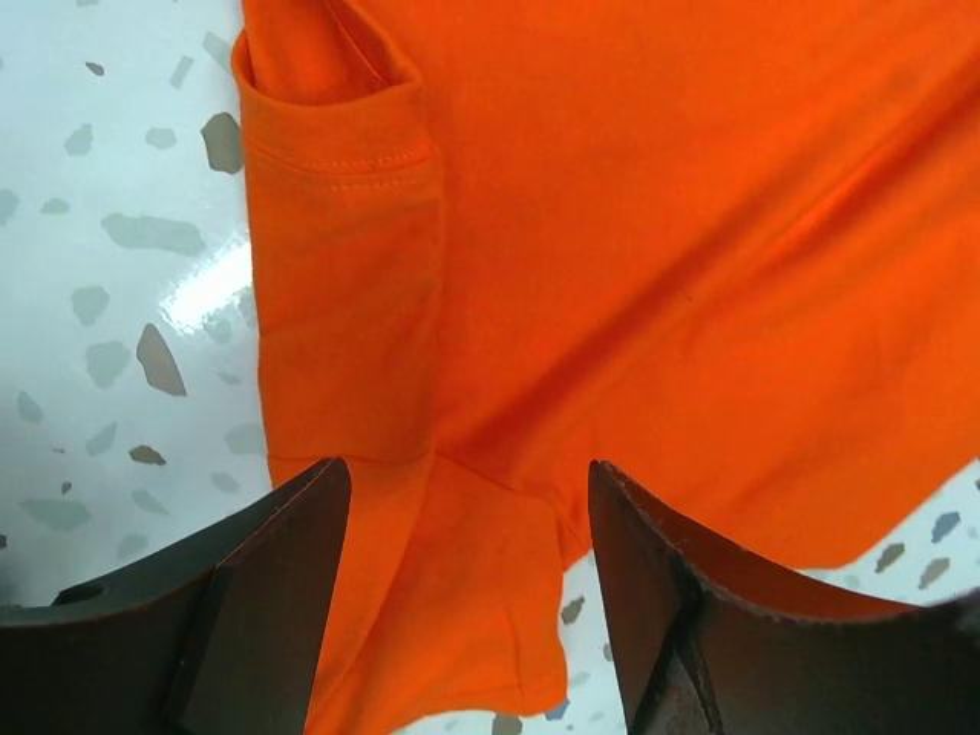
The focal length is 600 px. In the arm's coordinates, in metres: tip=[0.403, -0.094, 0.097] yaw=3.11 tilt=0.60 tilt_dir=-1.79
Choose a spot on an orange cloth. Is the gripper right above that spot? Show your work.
Orange cloth: at (659, 238)
Going straight down, the gripper lands at: (446, 380)
Offset right in the picture ≈ 0.082 m
Offset up in the picture ≈ 0.054 m
Picture right, in the arm's axes = (cos(yaw), sin(yaw)) = (cos(3.11), sin(3.11)) = (-1.000, 0.032)
Picture up, in the arm's axes = (-sin(yaw), cos(yaw)) = (-0.032, -1.000)
Move = offset right × picture right + offset up × picture up = 0.082 × (-1.000, 0.032) + 0.054 × (-0.032, -1.000) = (-0.084, -0.051) m
New position = tip + move = (0.403, -0.094) + (-0.084, -0.051) = (0.319, -0.145) m
Distance to move = √((-0.084)² + (-0.051)²) = 0.098 m
Lined up (within 0.02 m)? 0.098 ≥ 0.02, so no
